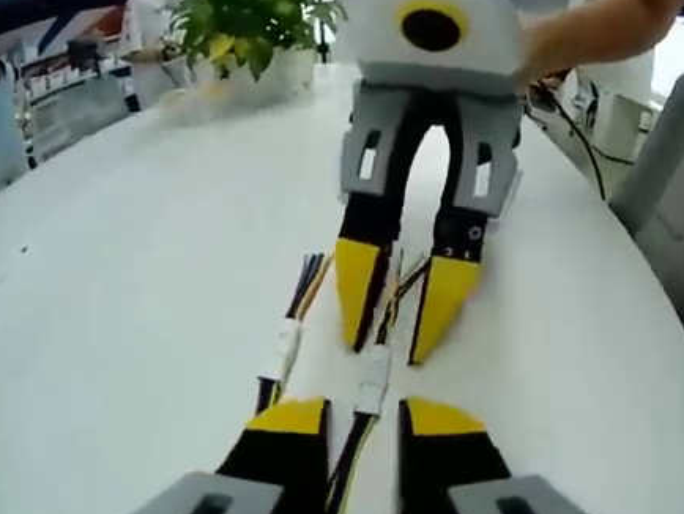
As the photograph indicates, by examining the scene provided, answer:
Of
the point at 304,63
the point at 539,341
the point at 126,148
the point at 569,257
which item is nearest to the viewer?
the point at 539,341

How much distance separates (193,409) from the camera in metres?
0.131

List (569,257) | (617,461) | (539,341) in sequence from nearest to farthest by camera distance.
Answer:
(617,461) < (539,341) < (569,257)

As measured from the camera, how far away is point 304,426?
90mm

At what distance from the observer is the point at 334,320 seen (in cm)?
17.3

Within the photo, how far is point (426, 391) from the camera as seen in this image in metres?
0.135

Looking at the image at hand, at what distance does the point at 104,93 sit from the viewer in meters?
2.033

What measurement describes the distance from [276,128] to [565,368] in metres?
0.492

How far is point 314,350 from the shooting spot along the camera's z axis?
0.158 m

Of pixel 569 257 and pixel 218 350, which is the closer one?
pixel 218 350

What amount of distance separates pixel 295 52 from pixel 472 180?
59.9cm

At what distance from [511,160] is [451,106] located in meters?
0.042

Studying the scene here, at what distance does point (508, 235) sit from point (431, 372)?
5.29 inches

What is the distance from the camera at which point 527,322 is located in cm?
15.8

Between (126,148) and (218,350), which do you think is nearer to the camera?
(218,350)

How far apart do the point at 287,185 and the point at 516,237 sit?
0.208m

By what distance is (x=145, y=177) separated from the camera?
1.243 ft

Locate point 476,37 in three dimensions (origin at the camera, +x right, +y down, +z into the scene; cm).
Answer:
(4.9, -8.3, 9.8)

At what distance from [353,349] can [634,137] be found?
3926mm

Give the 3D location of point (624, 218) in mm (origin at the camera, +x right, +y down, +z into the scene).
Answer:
(274, -35, 236)

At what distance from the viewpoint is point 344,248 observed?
15.1 centimetres

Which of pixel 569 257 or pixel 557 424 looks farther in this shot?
pixel 569 257

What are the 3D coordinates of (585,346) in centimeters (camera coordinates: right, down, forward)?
(12.8, 4.9, 13.8)
